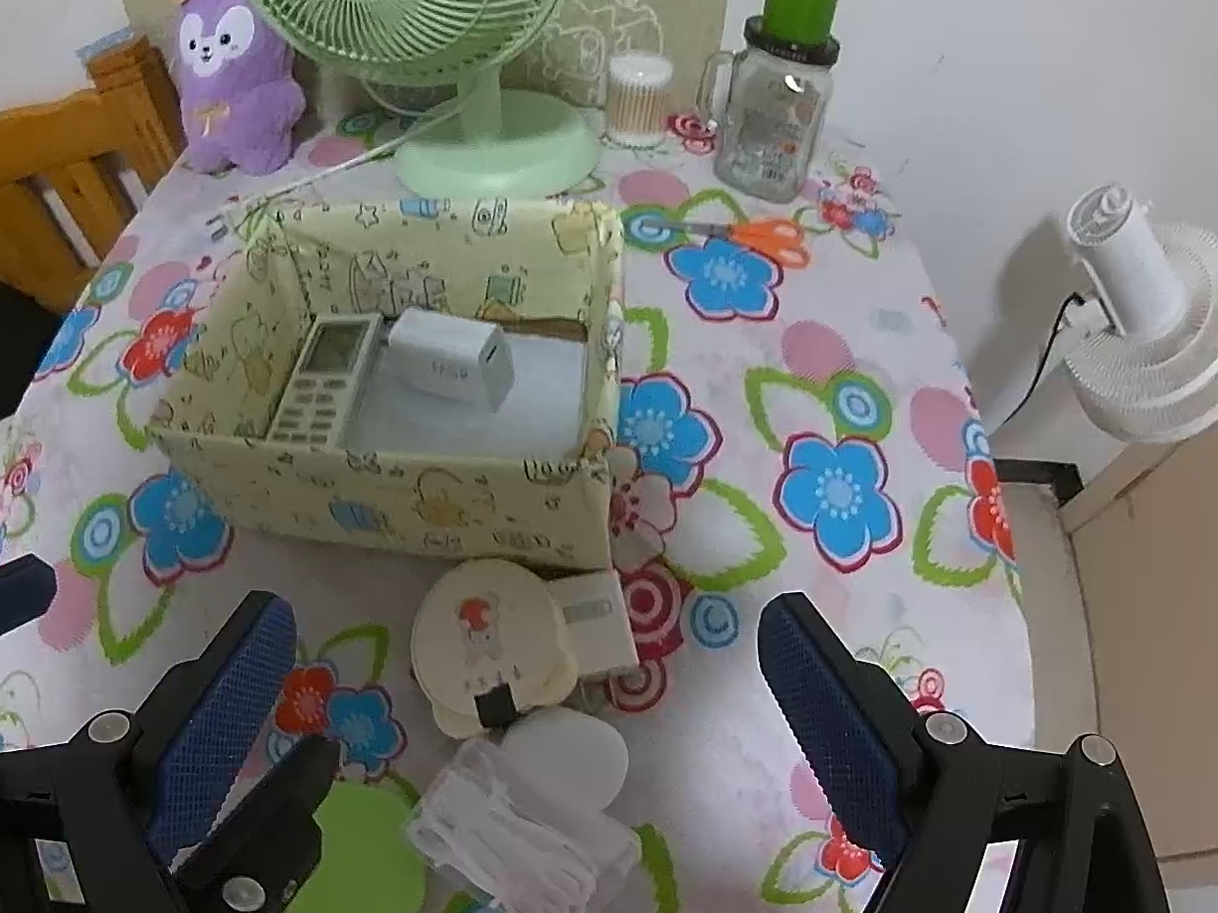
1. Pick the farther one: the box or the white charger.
the white charger
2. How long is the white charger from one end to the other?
7.1 centimeters
